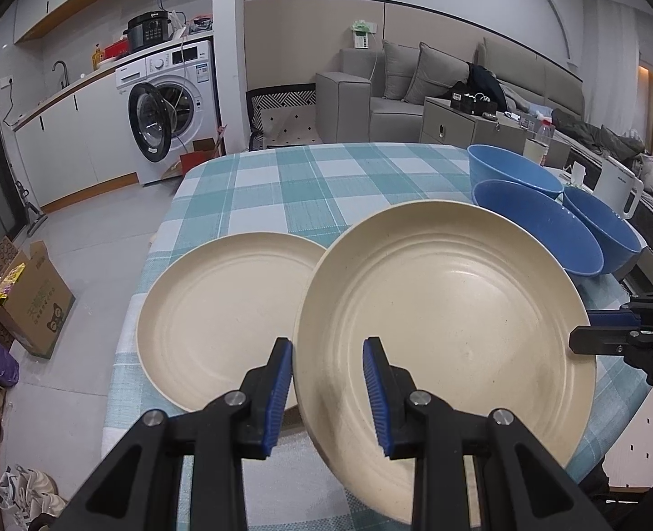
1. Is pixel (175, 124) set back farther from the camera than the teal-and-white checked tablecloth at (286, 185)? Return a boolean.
True
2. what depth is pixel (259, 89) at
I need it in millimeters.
Roughly 1734 mm
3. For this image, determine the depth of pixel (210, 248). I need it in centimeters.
Roughly 27.7 cm
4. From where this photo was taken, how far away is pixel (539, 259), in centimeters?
Roughly 16.1 cm
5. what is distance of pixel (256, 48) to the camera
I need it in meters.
Roughly 1.526 m
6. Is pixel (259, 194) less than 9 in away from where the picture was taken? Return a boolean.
False
